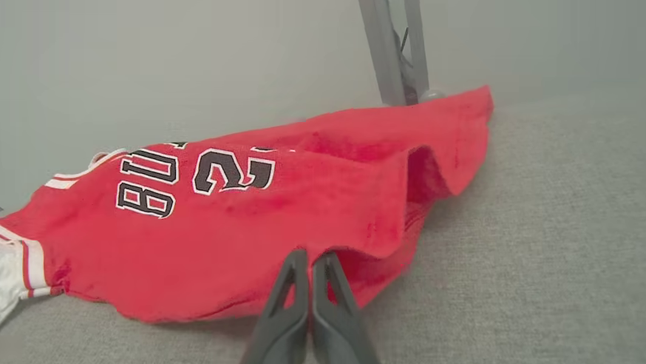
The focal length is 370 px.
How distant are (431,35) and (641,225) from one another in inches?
15.39

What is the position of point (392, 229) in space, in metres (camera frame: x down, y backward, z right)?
(0.020, -0.148, 0.028)

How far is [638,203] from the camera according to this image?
0.175 meters

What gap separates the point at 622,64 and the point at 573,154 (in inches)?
14.89

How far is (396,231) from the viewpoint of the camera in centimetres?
14.6

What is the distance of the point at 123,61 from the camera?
0.557 m

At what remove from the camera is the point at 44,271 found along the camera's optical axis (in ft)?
0.803

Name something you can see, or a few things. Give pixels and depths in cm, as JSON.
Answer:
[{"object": "grey metal post", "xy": [383, 22], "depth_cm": 49.0}]

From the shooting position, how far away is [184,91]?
1.903 ft

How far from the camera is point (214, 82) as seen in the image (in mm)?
564

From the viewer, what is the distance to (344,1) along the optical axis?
0.473m

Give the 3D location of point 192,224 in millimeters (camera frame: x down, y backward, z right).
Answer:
(30, -247, -91)

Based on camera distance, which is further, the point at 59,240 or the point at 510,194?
the point at 59,240

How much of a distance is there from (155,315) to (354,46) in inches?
16.90

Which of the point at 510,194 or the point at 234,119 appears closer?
the point at 510,194

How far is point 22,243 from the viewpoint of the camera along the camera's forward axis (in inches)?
10.06

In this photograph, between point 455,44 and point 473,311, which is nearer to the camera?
point 473,311

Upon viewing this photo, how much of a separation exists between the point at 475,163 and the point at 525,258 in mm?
66
